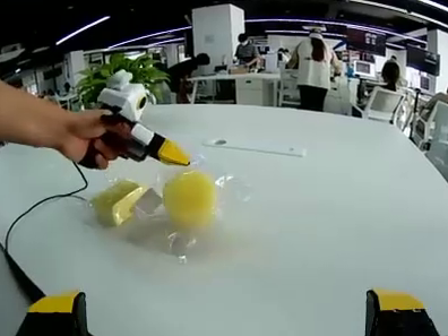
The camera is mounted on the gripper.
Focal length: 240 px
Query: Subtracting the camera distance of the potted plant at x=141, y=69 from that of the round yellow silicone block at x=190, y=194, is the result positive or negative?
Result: negative
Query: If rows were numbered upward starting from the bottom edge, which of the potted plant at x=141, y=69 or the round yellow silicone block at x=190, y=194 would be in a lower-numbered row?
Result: the round yellow silicone block
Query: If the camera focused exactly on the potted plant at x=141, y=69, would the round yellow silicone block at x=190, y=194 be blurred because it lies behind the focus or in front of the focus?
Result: in front of the focus
